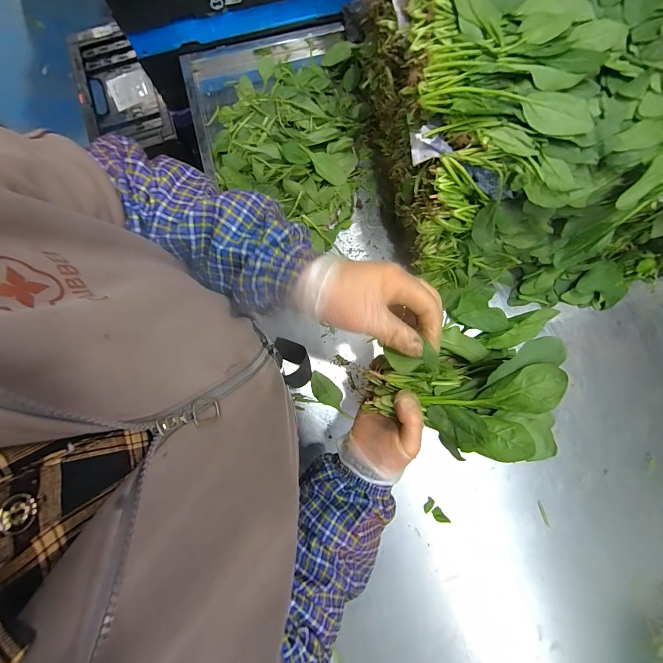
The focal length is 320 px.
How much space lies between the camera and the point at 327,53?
1.972 ft

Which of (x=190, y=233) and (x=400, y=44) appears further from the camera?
(x=400, y=44)

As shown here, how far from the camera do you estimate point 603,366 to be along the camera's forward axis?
0.556 meters

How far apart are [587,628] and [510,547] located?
0.512 feet

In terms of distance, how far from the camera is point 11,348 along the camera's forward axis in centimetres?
14.3

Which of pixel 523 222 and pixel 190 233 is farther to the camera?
pixel 523 222

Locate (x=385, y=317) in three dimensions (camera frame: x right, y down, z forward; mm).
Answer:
(43, -11, 255)

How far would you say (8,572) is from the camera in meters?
0.121

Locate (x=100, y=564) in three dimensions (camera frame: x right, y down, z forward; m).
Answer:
(-0.095, 0.096, 0.132)

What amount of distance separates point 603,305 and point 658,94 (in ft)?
1.029

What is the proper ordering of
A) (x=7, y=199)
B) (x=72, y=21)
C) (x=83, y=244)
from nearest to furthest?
(x=7, y=199), (x=83, y=244), (x=72, y=21)

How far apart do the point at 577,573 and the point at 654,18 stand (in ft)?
2.451

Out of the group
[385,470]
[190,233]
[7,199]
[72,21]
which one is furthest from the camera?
[72,21]

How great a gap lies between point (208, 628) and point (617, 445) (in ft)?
2.145

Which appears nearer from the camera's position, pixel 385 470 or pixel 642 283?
pixel 385 470

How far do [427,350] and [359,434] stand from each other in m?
0.135

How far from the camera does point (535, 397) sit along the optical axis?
26.9 cm

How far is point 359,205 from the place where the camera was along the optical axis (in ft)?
1.882

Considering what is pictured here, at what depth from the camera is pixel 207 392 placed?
0.221 meters

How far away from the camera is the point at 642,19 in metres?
0.363

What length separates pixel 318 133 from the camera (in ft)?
1.772

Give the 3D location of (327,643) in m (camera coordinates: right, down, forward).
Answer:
(-0.004, 0.302, 0.309)
